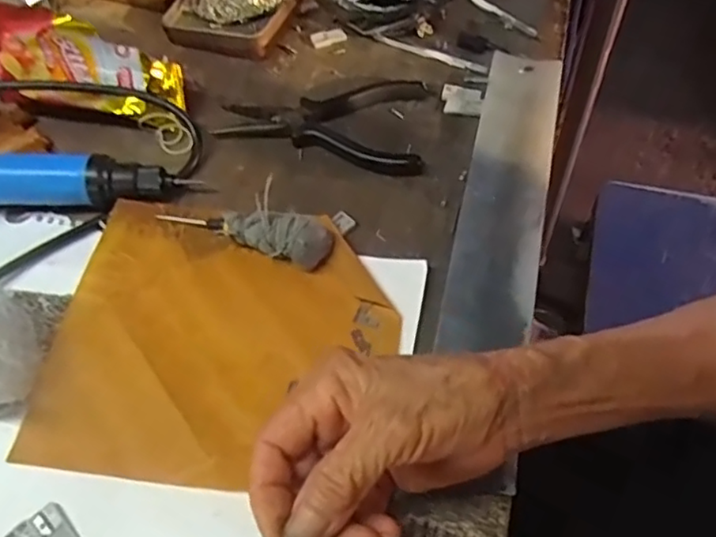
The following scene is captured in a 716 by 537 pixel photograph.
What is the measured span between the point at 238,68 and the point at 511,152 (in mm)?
237

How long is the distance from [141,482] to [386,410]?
0.159 meters

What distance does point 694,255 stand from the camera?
3.352 feet

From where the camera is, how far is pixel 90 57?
44.4 centimetres

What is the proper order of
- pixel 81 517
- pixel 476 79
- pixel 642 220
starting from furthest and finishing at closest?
pixel 642 220 > pixel 476 79 > pixel 81 517

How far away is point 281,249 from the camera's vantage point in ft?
1.255

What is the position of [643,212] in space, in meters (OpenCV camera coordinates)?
(0.482, -0.094, 1.074)

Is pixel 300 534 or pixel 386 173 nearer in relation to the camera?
pixel 300 534

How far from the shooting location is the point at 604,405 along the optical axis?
279 millimetres

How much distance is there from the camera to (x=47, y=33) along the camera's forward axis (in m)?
0.435

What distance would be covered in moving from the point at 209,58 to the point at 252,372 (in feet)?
0.979

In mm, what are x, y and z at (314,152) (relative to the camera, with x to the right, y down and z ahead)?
(-31, -83, 456)

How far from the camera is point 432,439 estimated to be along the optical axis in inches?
9.28

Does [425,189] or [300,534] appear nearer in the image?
[300,534]

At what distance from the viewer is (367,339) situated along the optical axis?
0.363 meters

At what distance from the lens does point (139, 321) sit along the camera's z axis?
0.377 m

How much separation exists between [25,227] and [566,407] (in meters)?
0.364

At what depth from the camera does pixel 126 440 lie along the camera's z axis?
0.336m

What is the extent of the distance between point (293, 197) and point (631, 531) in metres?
0.385

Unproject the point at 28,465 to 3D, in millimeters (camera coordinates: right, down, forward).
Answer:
(-173, 104, 334)

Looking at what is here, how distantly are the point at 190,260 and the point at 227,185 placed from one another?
0.067 metres

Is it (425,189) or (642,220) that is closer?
(425,189)

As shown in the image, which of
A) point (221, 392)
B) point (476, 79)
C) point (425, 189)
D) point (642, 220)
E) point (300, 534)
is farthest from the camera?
point (642, 220)
